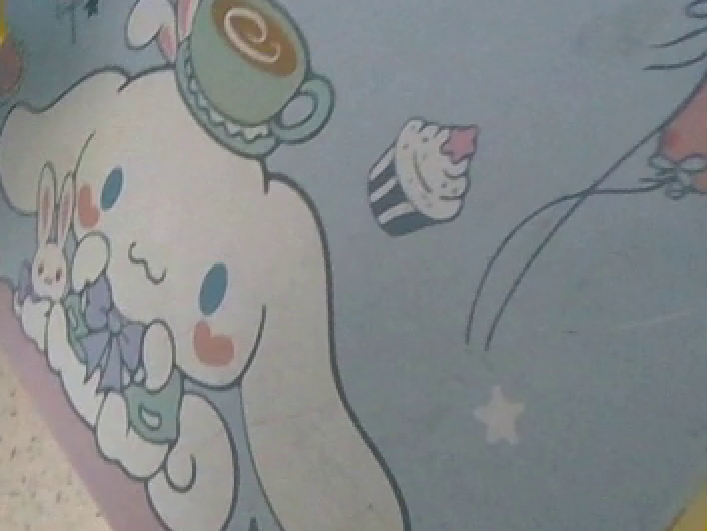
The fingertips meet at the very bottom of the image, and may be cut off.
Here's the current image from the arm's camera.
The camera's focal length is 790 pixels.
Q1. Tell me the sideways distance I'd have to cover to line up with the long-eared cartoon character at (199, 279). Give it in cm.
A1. 1.3 cm left.

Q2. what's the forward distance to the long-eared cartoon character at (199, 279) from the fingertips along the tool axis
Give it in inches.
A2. ~1.5 in.

